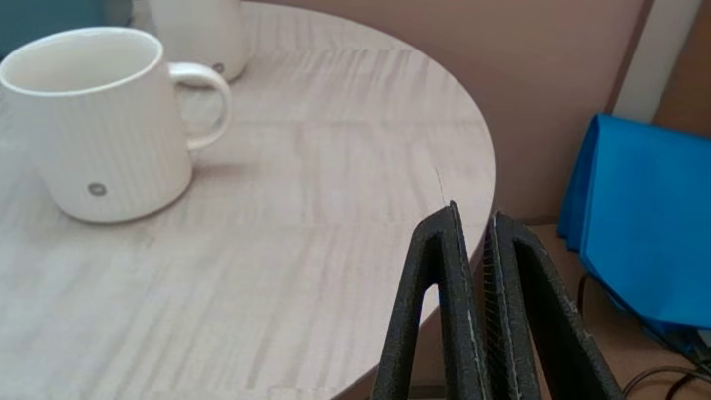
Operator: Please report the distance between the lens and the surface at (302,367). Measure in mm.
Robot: approximately 319 mm
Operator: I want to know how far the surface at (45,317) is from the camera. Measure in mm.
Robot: approximately 369 mm
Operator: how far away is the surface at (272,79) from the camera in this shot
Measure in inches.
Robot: approximately 22.6 in
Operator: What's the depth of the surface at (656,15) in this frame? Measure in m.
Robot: approximately 0.698 m
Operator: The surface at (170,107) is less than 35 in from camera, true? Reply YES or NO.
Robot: YES
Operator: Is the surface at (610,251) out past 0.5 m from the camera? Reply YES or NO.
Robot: YES
